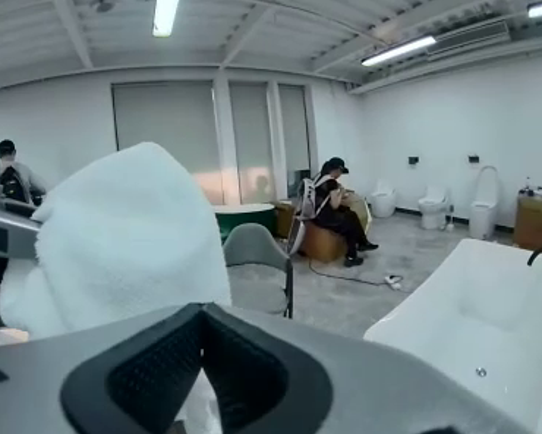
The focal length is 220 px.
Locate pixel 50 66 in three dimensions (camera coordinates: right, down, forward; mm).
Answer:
(-2757, -2019, 1562)

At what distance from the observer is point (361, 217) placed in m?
2.794

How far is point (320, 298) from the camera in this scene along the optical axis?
1988mm

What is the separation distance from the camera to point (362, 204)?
287.2 centimetres

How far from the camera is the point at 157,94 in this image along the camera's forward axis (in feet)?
8.797

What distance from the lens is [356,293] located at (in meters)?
2.032

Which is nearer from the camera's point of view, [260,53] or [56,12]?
[56,12]

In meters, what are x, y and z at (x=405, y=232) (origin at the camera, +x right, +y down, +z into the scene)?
(2.078, 0.256, 3.427)

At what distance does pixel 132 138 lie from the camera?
2.606m

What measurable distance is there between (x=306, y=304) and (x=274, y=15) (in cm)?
303.5

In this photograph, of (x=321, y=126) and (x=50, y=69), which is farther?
(x=321, y=126)

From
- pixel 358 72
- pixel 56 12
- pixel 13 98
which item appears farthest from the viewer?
pixel 358 72

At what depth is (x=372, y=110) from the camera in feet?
14.412

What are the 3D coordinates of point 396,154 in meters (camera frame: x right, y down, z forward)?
(2.501, -1.143, 4.265)

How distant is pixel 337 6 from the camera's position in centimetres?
200.9

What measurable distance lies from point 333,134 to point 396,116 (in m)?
1.290

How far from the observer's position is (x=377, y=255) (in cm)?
275.4

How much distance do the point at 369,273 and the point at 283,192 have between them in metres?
2.065

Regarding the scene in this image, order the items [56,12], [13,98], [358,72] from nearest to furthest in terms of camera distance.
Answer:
[56,12]
[13,98]
[358,72]

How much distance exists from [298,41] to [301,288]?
10.642 feet

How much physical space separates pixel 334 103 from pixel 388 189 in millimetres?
1970

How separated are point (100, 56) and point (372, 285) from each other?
4183 mm
